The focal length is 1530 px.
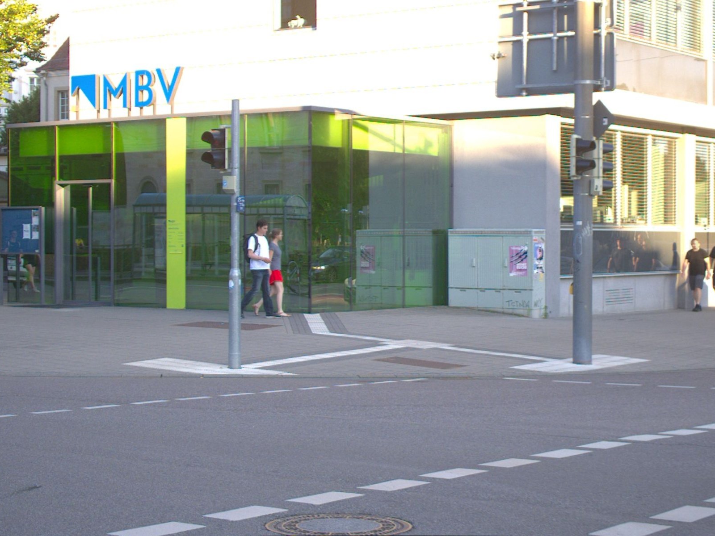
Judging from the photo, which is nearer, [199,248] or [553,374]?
[553,374]

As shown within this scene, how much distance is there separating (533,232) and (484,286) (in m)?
1.59

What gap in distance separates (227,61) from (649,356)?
1578cm

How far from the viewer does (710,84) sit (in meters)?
35.4

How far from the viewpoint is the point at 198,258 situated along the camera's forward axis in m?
30.1

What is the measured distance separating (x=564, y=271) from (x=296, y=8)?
914 centimetres

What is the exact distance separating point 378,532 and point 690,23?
2863 centimetres

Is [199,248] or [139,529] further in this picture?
[199,248]

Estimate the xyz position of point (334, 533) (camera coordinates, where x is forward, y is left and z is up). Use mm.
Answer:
(8099, 121, -1392)

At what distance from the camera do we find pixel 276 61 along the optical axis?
1365 inches

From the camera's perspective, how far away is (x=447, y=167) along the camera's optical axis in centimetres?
3250

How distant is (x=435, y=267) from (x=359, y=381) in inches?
518

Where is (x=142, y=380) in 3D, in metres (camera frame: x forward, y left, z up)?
(18.48, 2.60, -1.35)

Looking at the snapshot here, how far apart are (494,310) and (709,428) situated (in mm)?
17375

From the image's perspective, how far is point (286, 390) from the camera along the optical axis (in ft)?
57.2

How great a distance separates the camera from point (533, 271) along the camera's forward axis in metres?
30.6

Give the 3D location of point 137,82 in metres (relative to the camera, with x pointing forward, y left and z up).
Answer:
(37.22, 5.35, 4.48)

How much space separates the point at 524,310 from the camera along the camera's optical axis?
30.7 m

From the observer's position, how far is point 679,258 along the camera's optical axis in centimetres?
3552

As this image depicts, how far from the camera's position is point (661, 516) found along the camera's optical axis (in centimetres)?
876

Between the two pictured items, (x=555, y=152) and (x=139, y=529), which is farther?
(x=555, y=152)

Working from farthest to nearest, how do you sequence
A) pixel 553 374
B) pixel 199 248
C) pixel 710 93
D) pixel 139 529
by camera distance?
pixel 710 93 → pixel 199 248 → pixel 553 374 → pixel 139 529

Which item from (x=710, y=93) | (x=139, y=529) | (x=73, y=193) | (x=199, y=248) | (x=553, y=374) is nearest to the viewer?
(x=139, y=529)
